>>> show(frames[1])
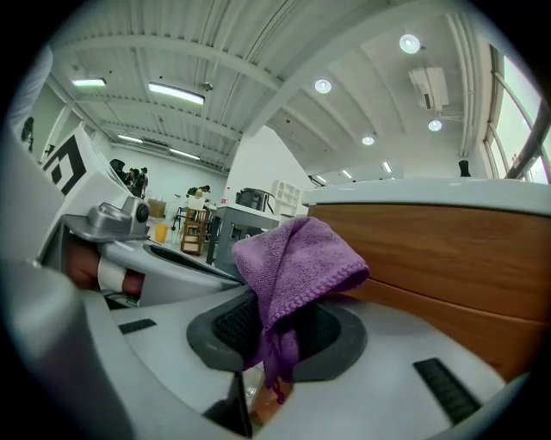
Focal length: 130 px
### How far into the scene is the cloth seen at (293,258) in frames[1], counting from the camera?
9cm

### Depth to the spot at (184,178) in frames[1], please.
445cm

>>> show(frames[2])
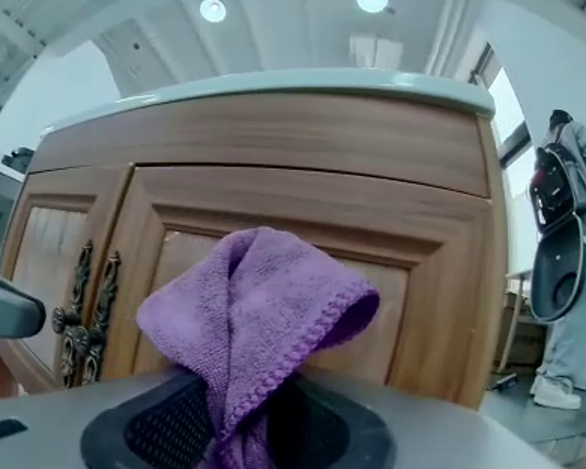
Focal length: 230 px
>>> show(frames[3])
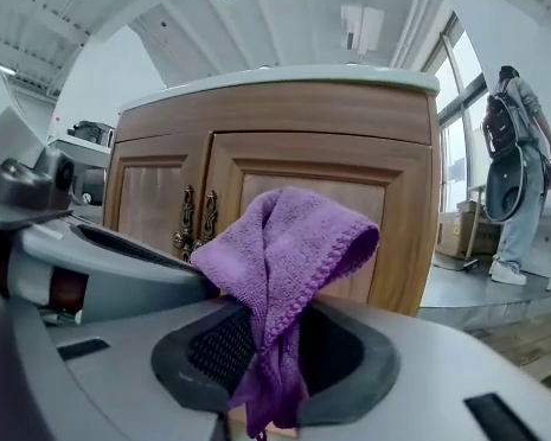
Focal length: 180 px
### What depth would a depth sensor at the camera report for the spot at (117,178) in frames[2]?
17cm

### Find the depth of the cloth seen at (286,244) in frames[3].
10cm

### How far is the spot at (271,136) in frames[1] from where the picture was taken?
374cm

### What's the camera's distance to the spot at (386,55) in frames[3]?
334cm

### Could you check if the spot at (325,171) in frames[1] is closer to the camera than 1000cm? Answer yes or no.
yes

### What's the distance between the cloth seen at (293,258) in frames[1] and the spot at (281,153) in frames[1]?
459cm

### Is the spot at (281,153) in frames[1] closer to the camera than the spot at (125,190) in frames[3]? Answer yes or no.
no

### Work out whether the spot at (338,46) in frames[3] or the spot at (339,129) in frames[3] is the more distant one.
the spot at (338,46) in frames[3]

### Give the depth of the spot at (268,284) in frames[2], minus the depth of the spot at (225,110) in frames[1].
-215cm

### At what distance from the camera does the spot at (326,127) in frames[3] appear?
19cm

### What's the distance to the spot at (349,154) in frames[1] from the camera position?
539cm

